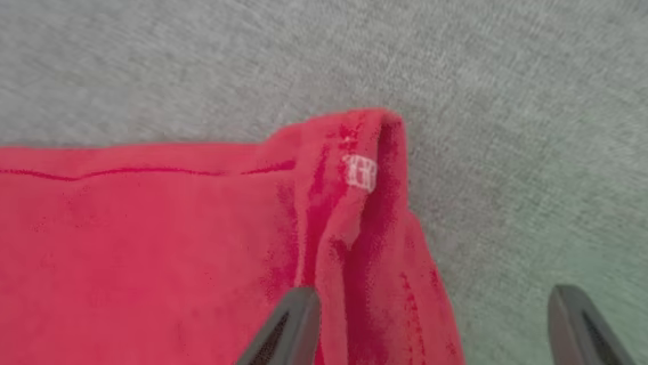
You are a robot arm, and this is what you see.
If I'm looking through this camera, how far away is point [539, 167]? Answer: approx. 13 cm
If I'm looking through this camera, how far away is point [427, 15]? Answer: approx. 14 cm
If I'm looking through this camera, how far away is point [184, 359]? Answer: approx. 14 cm
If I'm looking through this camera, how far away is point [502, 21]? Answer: approx. 14 cm
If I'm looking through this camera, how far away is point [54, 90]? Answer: approx. 16 cm
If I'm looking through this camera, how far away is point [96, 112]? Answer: approx. 16 cm
